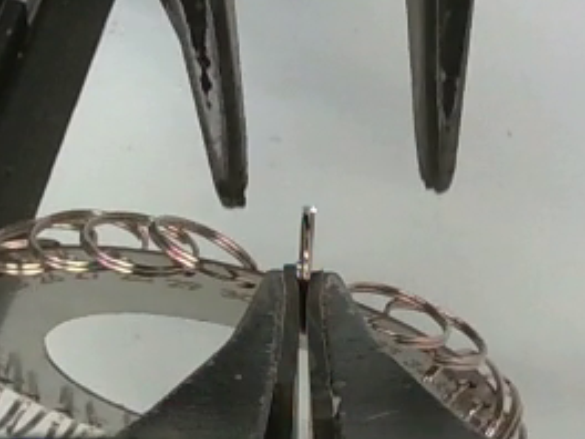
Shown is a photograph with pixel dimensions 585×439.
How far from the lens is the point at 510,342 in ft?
1.290

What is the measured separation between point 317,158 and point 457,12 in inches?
10.93

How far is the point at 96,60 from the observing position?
1.412ft

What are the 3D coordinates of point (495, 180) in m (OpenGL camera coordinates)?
(0.102, 0.020, -0.434)

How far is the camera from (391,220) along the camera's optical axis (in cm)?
41.3

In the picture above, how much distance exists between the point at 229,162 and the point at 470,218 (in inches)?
11.08

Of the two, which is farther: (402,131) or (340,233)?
(402,131)

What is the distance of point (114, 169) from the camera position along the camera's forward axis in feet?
1.320

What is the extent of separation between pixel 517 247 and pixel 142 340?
183 mm

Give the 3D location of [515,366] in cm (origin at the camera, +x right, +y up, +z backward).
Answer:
(10.0, -6.6, -38.8)

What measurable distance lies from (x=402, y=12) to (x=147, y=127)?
0.526 feet

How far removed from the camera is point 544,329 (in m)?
0.400

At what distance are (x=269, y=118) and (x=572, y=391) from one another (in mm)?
192

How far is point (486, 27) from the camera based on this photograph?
48.2cm

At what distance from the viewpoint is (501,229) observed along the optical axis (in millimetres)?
421

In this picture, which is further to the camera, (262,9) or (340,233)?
(262,9)

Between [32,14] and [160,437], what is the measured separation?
1.320 ft

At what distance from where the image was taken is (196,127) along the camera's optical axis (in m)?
0.421

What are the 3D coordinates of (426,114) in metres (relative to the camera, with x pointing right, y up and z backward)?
(0.024, 0.019, -0.156)

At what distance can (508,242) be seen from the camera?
41.8cm
